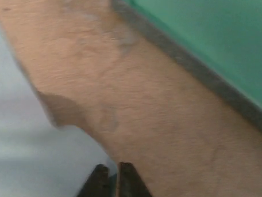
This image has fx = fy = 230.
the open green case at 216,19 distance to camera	0.122 meters
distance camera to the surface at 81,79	0.109 meters
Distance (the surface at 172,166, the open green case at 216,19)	0.079 meters
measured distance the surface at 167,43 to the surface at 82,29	0.042 meters
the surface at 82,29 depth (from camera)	0.111 meters
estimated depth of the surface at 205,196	0.114 meters
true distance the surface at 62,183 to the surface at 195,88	0.080 meters
